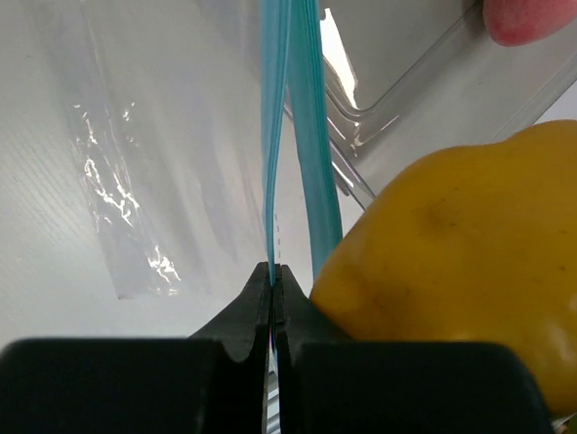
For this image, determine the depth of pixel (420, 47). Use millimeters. 351
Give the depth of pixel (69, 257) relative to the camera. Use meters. 0.30
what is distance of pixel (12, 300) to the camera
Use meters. 0.29
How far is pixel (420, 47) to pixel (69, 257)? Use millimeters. 354
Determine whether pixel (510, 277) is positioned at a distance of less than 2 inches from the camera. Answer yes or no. No.
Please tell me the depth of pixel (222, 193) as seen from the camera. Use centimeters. 33
